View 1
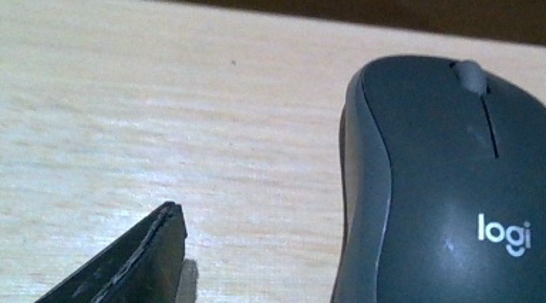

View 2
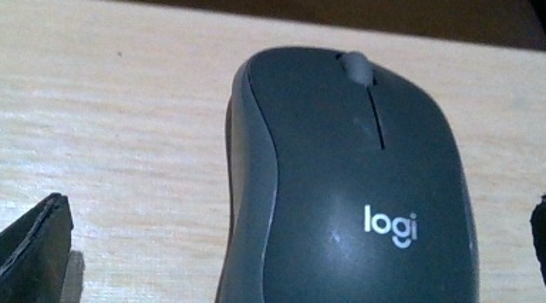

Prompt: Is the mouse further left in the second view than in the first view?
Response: yes

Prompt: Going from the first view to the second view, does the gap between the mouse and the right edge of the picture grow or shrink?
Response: grow

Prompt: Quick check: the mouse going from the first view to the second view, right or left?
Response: left

